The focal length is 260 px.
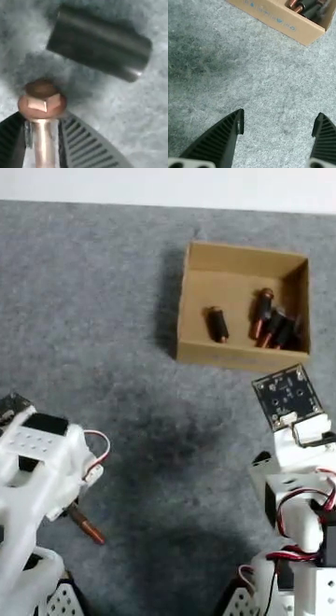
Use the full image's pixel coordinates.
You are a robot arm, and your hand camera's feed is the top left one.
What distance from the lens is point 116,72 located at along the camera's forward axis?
0.105m

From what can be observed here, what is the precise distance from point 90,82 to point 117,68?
19 millimetres

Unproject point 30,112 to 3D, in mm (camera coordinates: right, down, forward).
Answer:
(-23, 12, 111)

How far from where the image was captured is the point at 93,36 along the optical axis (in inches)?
3.90

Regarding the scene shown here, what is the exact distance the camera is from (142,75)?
0.385ft

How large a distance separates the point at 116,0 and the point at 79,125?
53 millimetres

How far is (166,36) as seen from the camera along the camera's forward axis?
0.356 feet

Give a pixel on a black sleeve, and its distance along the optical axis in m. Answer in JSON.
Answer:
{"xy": [99, 50], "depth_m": 0.101}

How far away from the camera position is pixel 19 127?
113mm

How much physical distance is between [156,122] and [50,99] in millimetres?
52

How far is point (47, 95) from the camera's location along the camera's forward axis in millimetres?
111

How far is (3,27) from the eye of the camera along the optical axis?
107 mm

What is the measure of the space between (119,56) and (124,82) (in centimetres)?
2.0

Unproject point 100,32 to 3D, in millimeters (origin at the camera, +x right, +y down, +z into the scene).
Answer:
(6, -19, 100)

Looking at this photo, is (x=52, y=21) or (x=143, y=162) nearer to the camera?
(x=52, y=21)

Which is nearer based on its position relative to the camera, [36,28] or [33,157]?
[36,28]

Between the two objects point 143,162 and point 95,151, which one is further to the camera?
point 143,162

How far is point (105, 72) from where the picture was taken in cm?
10.7
